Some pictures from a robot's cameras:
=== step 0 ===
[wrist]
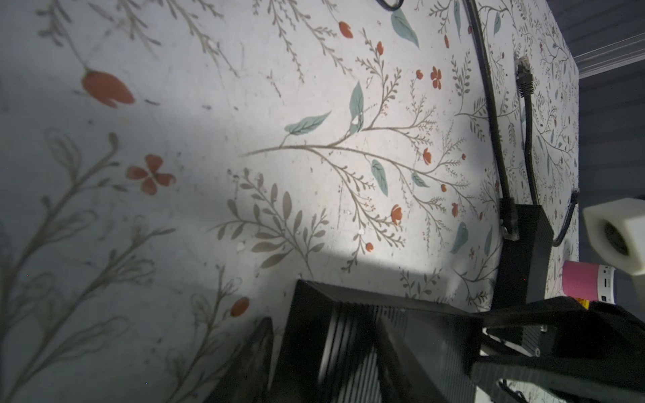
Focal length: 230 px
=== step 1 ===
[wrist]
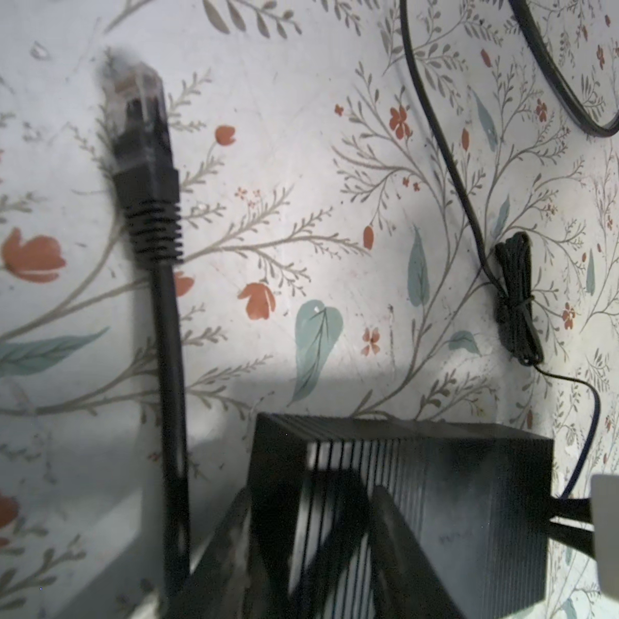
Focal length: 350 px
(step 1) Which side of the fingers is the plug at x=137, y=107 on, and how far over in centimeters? Left 3.9 cm
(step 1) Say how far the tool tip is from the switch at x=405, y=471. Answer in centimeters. Roughly 3.3 cm
